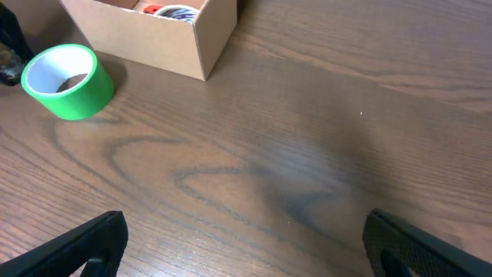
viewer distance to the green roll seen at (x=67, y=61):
33.8 cm
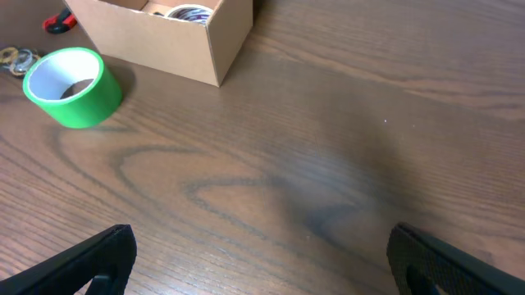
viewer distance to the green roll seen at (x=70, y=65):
33.9 cm
